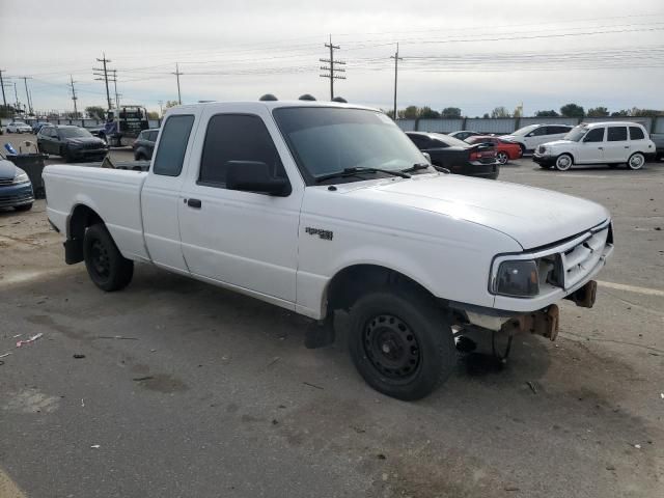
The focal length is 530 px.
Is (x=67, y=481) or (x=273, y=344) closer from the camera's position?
(x=67, y=481)

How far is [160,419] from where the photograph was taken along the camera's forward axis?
3.36 m

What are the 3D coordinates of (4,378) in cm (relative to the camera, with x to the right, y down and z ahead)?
(-245, 97, 394)

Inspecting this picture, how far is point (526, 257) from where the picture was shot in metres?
2.84

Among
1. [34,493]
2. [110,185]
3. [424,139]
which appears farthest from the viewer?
[424,139]

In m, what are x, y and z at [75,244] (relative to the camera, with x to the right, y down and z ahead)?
(-2.95, -0.05, 6.05)

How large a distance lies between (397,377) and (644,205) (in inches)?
396

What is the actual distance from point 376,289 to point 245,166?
3.90 ft

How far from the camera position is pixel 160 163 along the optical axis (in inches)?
191

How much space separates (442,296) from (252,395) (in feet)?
4.99

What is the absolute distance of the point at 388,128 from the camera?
183 inches

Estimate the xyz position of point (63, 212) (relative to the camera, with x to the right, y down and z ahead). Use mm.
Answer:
(-3084, -424, 6059)

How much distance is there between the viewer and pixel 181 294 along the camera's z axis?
5824 millimetres

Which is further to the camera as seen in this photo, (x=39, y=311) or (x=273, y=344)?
(x=39, y=311)

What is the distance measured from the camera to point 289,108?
409cm

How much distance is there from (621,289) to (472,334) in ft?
7.41

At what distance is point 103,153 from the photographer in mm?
24391

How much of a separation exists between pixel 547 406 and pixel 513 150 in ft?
77.2

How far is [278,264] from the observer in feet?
12.7

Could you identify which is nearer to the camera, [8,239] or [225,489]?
[225,489]

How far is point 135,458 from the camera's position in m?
2.97

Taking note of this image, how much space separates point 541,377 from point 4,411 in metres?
3.71

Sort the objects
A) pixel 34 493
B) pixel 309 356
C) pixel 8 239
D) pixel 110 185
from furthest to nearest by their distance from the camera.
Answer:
pixel 8 239 > pixel 110 185 > pixel 309 356 > pixel 34 493
